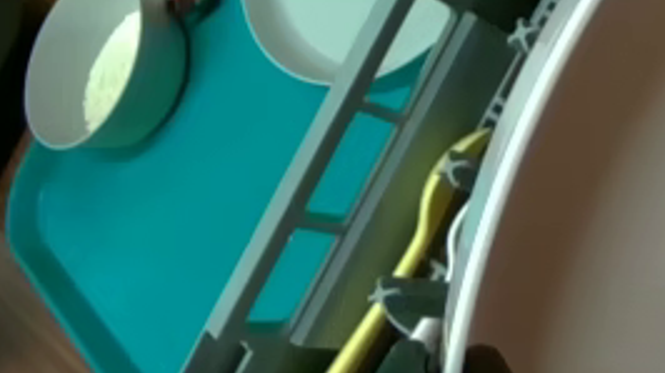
farther from lens, point (476, 13) or point (628, 41) ... point (476, 13)
point (521, 329) camera range ... 4.2 in
distance camera to point (148, 6) ... 19.8 in
depth to point (298, 13) ... 18.7 in
